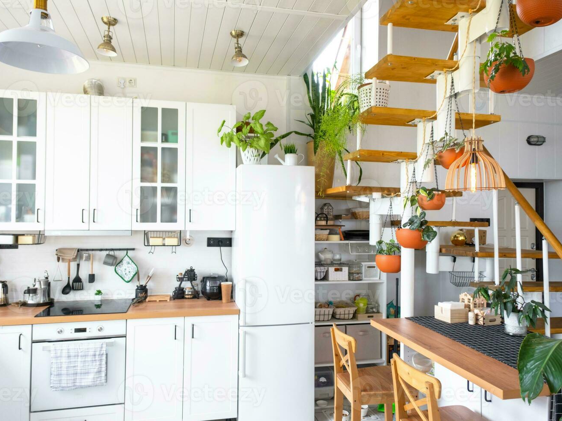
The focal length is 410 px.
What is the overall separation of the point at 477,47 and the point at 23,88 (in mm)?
3293

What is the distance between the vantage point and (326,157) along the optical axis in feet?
11.8

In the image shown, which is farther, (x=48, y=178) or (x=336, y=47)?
(x=336, y=47)

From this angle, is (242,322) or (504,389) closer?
(504,389)

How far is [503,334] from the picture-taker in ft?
7.81

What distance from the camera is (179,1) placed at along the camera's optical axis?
8.23ft

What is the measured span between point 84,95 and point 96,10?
2.50 ft

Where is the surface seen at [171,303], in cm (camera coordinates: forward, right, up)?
(331, -88, -74)

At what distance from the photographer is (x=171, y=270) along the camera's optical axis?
357 centimetres

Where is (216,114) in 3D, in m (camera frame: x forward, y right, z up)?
(3.38, -0.52, 0.79)

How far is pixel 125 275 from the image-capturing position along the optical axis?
3454 mm

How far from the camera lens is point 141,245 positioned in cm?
352

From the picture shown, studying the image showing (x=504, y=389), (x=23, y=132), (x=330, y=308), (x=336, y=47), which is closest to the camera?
(x=504, y=389)

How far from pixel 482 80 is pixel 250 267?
1.98m

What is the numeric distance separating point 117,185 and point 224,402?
1.84 metres

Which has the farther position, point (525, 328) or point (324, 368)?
point (324, 368)

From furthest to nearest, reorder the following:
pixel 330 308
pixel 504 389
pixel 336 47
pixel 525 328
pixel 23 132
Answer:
pixel 336 47 > pixel 330 308 > pixel 23 132 > pixel 525 328 > pixel 504 389

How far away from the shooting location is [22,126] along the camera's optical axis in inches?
120

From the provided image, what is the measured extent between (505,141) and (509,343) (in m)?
2.91

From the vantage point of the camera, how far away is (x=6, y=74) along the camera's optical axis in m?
3.29

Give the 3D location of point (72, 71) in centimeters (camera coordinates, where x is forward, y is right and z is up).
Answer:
(175, -88, 59)

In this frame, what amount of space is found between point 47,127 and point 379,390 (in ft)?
9.56

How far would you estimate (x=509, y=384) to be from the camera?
5.38 feet
